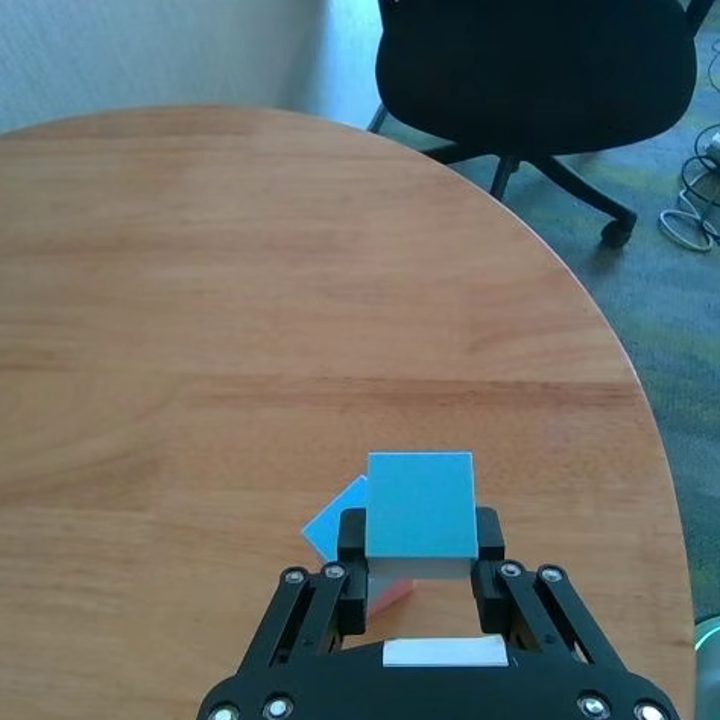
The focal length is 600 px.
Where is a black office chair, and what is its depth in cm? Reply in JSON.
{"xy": [540, 63], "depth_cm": 97.6}
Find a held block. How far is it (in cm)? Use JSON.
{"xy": [421, 508], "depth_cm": 16.5}
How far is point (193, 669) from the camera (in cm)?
24.1
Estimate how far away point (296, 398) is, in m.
0.30
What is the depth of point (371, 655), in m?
0.11
